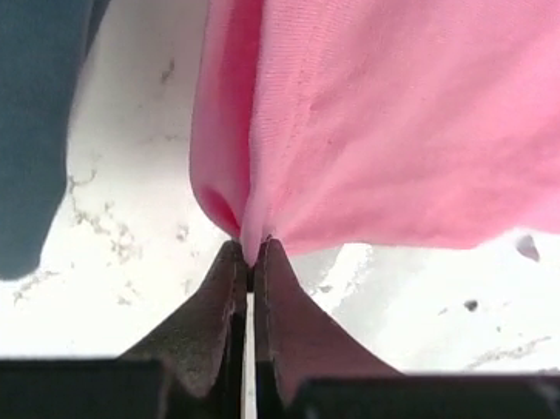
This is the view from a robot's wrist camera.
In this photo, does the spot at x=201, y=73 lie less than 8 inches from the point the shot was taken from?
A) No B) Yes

B)

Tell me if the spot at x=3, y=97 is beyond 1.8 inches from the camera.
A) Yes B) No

A)

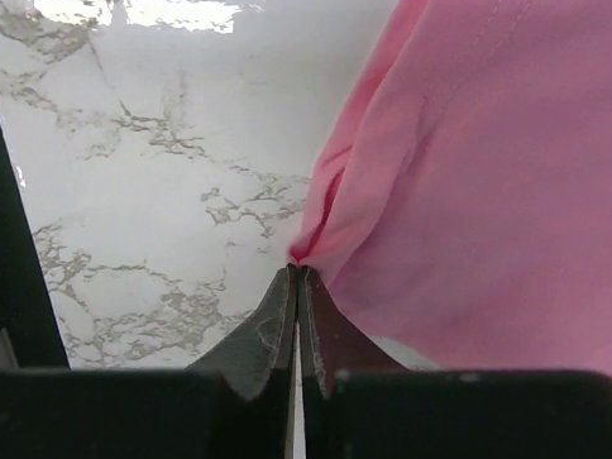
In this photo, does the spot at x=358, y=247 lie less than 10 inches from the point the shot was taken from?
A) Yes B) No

A)

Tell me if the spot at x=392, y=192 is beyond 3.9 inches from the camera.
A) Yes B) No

A)

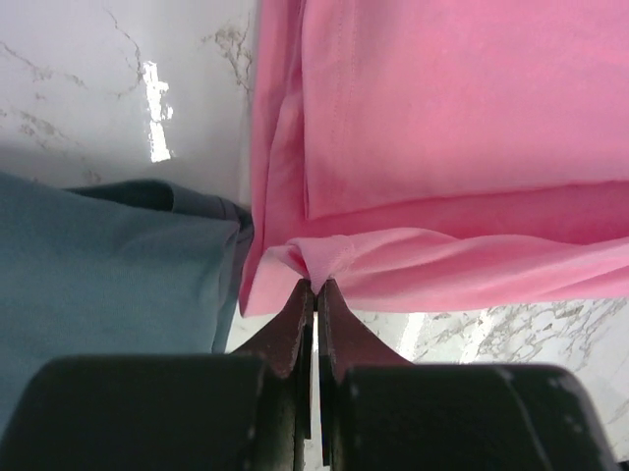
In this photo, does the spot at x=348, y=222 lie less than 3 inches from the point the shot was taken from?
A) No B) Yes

A)

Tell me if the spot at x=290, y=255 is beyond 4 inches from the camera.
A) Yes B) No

A)

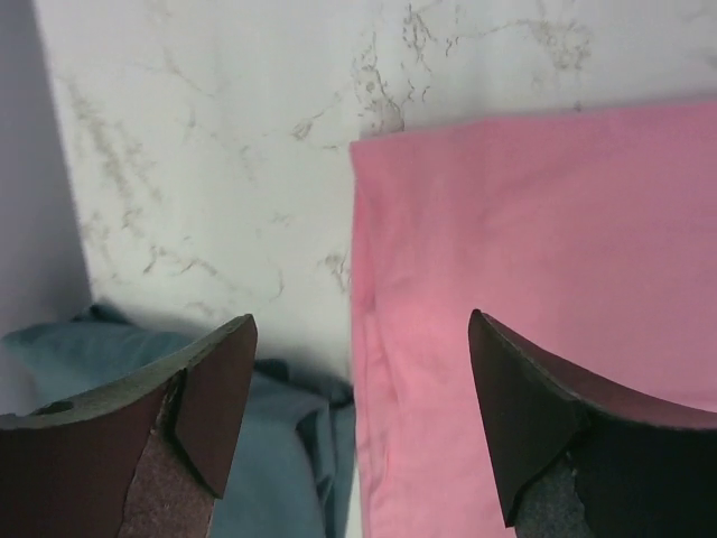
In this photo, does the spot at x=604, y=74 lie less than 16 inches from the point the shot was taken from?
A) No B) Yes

B)

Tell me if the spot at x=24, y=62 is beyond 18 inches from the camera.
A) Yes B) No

B)

